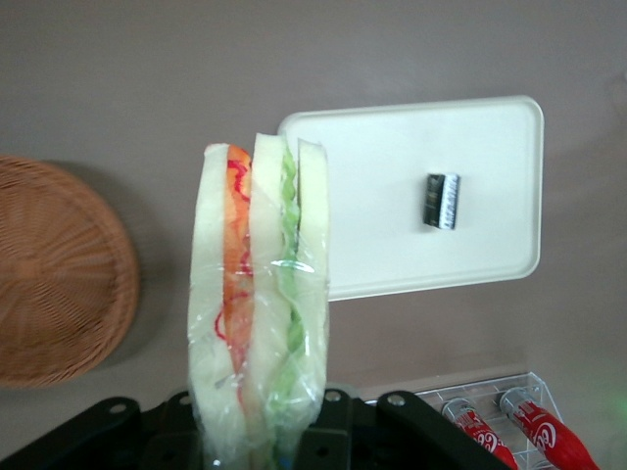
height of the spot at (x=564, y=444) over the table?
130 millimetres
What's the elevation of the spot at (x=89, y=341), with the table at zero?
32 millimetres
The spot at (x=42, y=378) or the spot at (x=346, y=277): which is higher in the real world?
the spot at (x=42, y=378)
